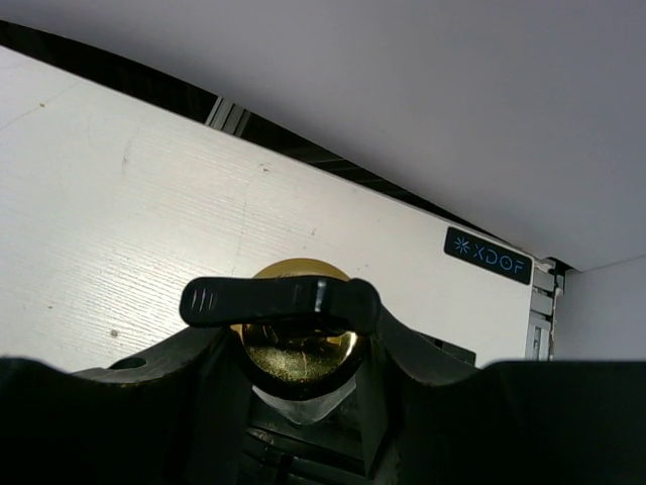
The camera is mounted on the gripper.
Query: Taking 0.3 meters as the threshold, is the surface at (398, 187) beyond it from the camera?
Result: Yes.
Query: is the camera less than 0.3 meters away from the XDOF label at (489, 257)
Result: No.
Query: If I drew a straight line from the surface at (398, 187) to the surface at (102, 247), how long would it be? Roughly is fine. Reply in plain English.
Result: The distance is about 0.31 meters.
Query: What's the as-the-crow-flies distance from the surface at (389, 92) to the XDOF label at (489, 257)? Roughly is fine. Reply in plain English.
Result: Looks like 0.22 meters.
Query: Is the distance from the camera to the surface at (419, 284) greater than the distance to the surface at (389, 92)?
Result: Yes.
